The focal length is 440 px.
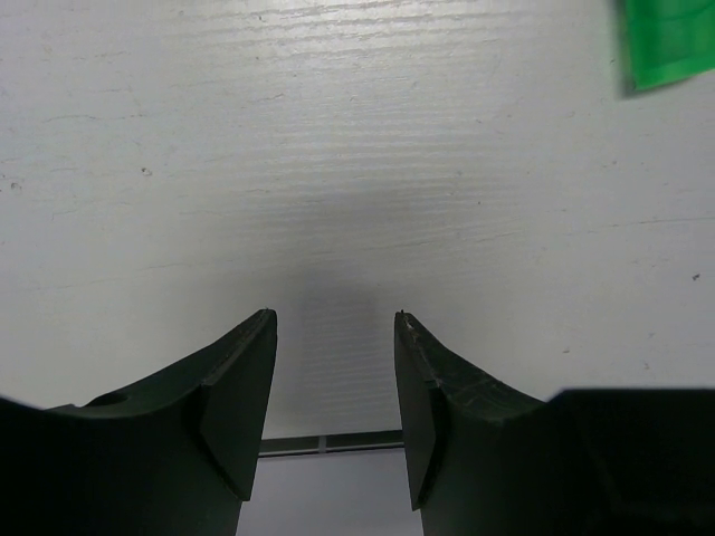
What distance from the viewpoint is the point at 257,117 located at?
0.532ft

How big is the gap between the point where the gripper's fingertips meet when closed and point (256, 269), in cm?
5.1

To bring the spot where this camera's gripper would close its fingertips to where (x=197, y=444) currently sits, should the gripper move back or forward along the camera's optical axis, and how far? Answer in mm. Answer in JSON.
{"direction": "back", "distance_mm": 73}

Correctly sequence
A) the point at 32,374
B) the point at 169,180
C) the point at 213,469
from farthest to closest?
1. the point at 32,374
2. the point at 169,180
3. the point at 213,469

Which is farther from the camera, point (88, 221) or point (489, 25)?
point (88, 221)

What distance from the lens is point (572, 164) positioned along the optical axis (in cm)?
16.6

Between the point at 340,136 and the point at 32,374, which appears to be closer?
the point at 340,136

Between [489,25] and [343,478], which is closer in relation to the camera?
[489,25]

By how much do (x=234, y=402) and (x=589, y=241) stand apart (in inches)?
5.97

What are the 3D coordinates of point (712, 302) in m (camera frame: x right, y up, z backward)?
(0.155, -0.013, -0.185)

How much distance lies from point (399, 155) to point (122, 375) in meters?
0.159

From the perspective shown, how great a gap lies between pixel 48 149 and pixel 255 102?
0.083m

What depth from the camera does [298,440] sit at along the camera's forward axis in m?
0.214

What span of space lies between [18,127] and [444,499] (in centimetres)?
19.3

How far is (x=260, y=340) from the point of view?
0.126m

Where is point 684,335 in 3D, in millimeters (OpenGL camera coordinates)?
(147, -28, -190)

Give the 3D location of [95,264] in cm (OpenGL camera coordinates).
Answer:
(-10.7, 0.3, -18.4)

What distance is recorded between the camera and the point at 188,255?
7.14 inches

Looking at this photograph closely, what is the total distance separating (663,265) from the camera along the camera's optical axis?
0.588 feet

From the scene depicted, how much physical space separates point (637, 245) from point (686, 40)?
74 millimetres

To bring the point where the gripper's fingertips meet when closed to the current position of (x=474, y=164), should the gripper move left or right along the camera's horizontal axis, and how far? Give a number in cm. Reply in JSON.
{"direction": "right", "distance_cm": 5.3}

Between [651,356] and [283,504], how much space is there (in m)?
0.190

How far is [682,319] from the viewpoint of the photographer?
188 millimetres

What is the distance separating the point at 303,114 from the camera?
162 millimetres

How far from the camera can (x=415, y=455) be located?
0.098 m

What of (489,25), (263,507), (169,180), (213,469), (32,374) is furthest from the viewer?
(263,507)

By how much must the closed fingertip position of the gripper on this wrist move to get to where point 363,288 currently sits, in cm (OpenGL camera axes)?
(1.1, 1.0, -3.6)
